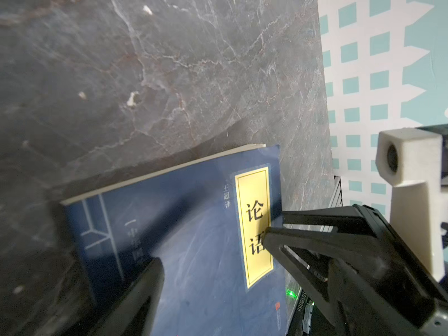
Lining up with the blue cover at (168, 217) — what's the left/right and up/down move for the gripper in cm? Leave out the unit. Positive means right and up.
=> (-4.1, +1.6)
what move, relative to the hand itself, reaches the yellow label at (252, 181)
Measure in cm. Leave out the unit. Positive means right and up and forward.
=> (+0.8, +1.0, +6.3)
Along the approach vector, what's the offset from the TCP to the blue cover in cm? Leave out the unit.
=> 1.9
